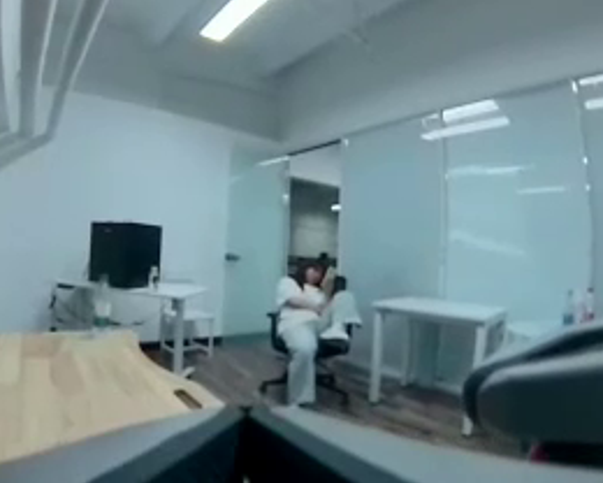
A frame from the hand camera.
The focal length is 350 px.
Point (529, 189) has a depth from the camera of 2.57 meters.
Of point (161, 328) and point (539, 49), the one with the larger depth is point (161, 328).
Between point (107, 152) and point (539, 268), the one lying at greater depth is point (107, 152).
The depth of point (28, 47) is 1.26 meters.
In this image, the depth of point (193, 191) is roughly 3.75 meters.
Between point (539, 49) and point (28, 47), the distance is 3.57 meters.
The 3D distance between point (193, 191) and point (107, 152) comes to 1.04 meters.
